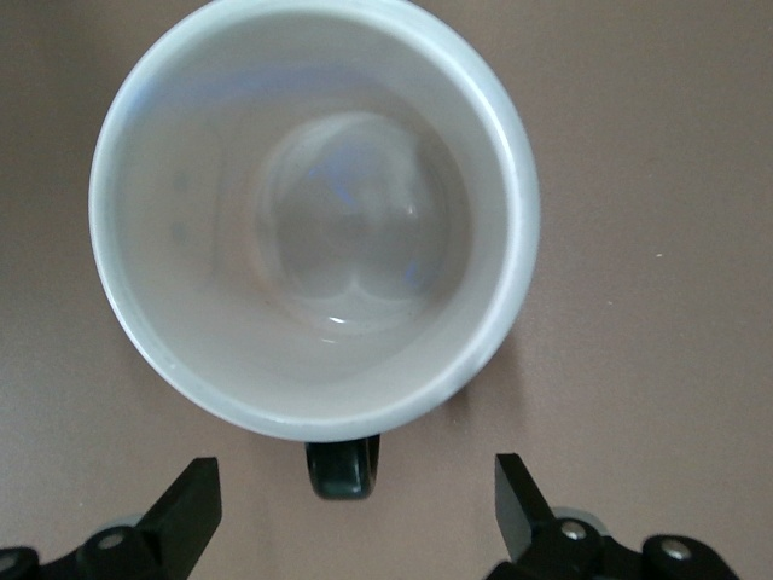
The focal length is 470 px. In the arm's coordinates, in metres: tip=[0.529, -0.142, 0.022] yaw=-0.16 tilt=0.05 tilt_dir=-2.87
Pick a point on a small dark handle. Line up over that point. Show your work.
Small dark handle: at (342, 465)
Going straight down, the gripper lands at: (365, 427)
Error right in the picture ~ 0.000 m
Error up in the picture ~ 0.018 m (measured parallel to the ground, though from here the point appears below the landing spot)
Picture right, in the arm's axes = (cos(yaw), sin(yaw)) = (cos(-0.16), sin(-0.16)) = (0.987, -0.159)
Picture up, in the arm's axes = (-sin(yaw), cos(yaw)) = (0.159, 0.987)
Move = error right * picture right + error up * picture up = 0.000 * (0.987, -0.159) + 0.018 * (0.159, 0.987) = (0.003, 0.018) m
Target = tip + move = (0.529, -0.142) + (0.003, 0.018) = (0.532, -0.124) m
Distance to move = sqrt(0.003**2 + 0.018**2) = 0.018 m
Lined up to begin with (within 0.02 m)? 0.018 < 0.02, so yes
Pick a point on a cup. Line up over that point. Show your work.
Cup: at (315, 204)
Going straight down, the gripper lands at: (365, 427)
Error right in the picture ~ -0.018 m
Error up in the picture ~ 0.090 m
Picture right, in the arm's axes = (cos(yaw), sin(yaw)) = (cos(-0.16), sin(-0.16)) = (0.987, -0.159)
Picture up, in the arm's axes = (-sin(yaw), cos(yaw)) = (0.159, 0.987)
Move = error right * picture right + error up * picture up = -0.018 * (0.987, -0.159) + 0.090 * (0.159, 0.987) = (-0.003, 0.092) m
Target = tip + move = (0.529, -0.142) + (-0.003, 0.092) = (0.526, -0.050) m
Distance to move = sqrt((-0.003)**2 + 0.092**2) = 0.092 m
Lined up to begin with (within 0.02 m)? 0.092 >= 0.02, so no
